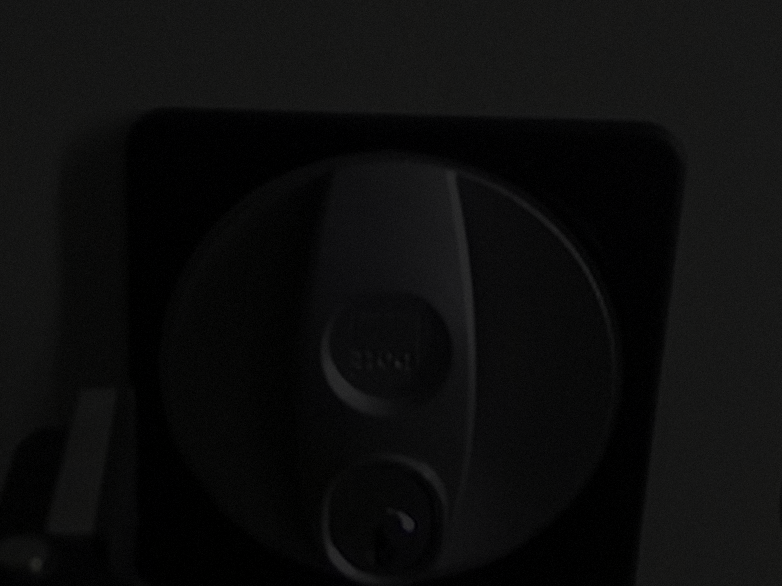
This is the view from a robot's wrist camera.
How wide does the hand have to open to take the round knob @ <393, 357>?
I'd say 7.8 cm.
